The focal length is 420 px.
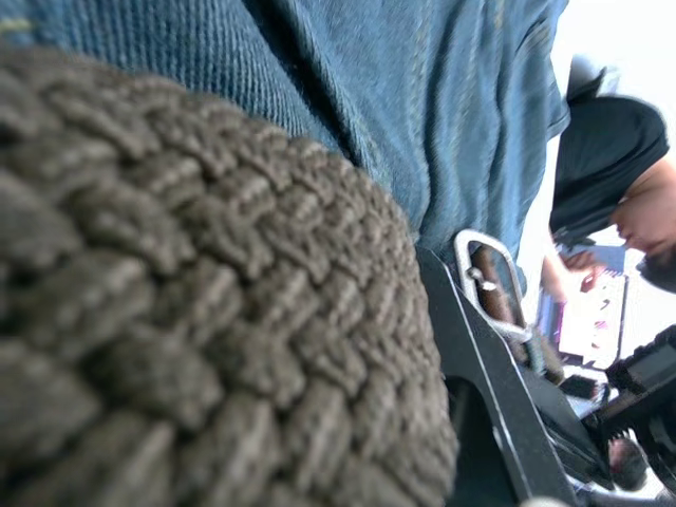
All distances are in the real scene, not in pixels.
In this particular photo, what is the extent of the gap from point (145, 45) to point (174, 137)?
2.9cm

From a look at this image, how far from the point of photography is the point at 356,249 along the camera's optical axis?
6.1 cm

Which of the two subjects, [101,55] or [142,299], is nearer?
[142,299]

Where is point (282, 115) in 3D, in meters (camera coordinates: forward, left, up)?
(0.083, 0.011, 0.027)

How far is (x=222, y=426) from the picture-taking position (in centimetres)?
4.1

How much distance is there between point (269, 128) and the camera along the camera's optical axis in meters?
0.062

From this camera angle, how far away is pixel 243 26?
76 mm

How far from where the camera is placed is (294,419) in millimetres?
45

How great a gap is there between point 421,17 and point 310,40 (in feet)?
0.246

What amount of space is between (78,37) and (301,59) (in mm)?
42

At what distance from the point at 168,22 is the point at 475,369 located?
0.245 feet

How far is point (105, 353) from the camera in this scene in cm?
3.9

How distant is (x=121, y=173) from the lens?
0.149 feet

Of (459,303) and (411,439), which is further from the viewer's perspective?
(459,303)

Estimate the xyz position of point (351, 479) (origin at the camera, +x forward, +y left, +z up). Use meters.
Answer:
(0.046, -0.002, -0.025)

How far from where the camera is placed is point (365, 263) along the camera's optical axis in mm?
61

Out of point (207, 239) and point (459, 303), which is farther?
point (459, 303)

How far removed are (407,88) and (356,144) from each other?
0.158 ft

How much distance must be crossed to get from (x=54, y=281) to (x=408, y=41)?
0.130 m

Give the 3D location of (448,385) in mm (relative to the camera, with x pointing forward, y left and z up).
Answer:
(63, -17, -20)

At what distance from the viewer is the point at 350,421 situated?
4.8 cm
